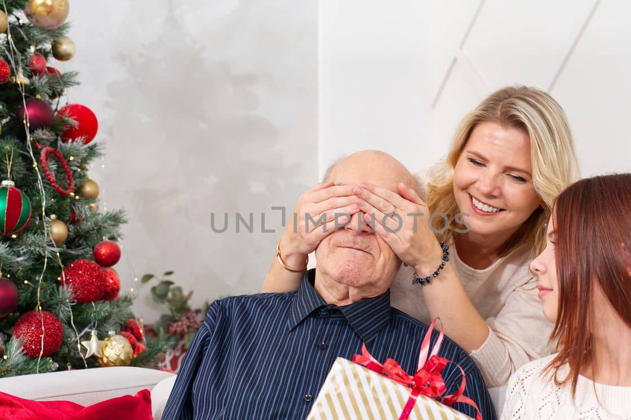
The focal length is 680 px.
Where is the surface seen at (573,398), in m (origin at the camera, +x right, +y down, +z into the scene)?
(0.50, 0.37, 1.31)

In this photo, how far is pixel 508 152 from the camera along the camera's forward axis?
1915 mm

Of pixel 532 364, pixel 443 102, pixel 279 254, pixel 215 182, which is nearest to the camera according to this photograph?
pixel 532 364

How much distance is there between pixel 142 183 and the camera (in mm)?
4006

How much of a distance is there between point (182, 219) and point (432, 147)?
1567 mm

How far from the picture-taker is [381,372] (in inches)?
50.5

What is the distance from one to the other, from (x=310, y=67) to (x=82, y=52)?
1514 mm

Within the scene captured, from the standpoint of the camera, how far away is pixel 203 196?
423cm

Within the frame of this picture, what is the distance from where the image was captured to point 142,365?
273cm

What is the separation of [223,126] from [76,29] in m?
1.00

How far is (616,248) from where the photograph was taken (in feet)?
3.99

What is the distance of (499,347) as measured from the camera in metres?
1.70

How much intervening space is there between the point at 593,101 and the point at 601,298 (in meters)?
1.76

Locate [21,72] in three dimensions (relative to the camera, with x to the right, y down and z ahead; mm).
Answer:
(-1053, -493, 2494)

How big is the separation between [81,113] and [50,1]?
0.43 meters

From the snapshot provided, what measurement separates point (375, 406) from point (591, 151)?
6.43 feet

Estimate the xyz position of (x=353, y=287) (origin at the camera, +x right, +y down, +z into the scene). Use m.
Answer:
(0.09, 0.19, 1.64)

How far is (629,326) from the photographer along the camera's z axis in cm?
122

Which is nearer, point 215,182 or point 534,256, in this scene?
point 534,256

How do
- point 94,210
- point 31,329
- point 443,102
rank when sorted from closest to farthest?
point 31,329, point 94,210, point 443,102

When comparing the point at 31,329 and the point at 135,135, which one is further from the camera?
the point at 135,135

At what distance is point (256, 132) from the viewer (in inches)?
175

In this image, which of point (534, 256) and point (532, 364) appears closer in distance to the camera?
point (532, 364)
